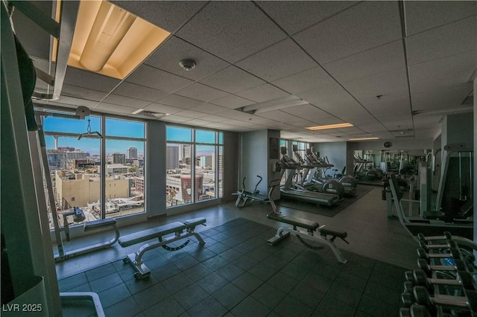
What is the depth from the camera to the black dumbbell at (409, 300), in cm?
118.9
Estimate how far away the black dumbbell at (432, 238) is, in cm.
189.2
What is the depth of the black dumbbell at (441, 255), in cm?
167.9
